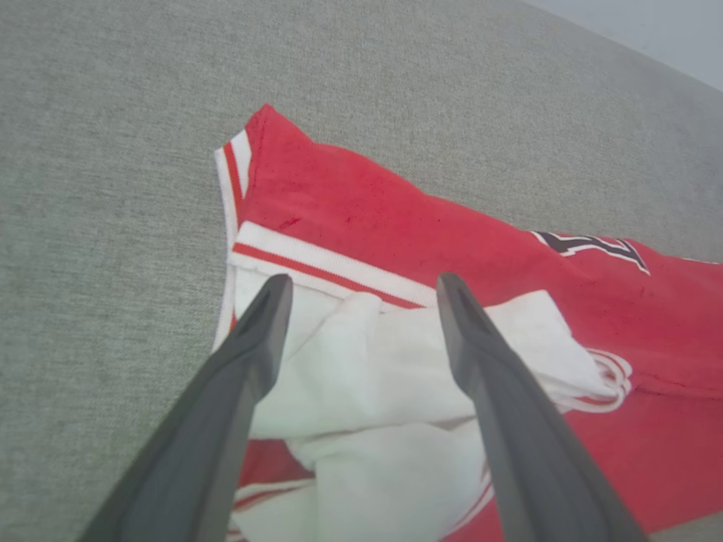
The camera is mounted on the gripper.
The estimated depth of the bunched white sleeve located at (380, 354) from the camera is 14.1 centimeters.
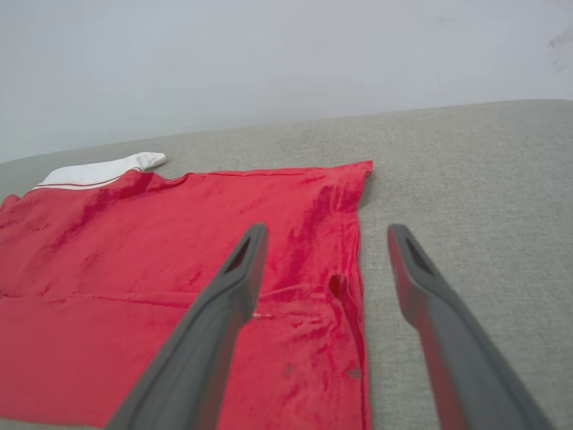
The estimated depth of the spot at (86, 404) from the camera is 19.2 centimeters.
